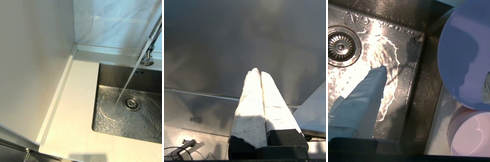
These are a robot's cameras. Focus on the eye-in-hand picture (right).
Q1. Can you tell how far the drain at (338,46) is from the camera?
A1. 0.454 metres

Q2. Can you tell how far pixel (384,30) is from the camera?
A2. 0.467 metres

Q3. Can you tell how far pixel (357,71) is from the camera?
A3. 0.473 metres

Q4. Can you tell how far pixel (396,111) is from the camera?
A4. 0.512 metres

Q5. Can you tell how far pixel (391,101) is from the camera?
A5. 0.503 metres

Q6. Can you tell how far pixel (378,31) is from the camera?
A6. 0.465 metres

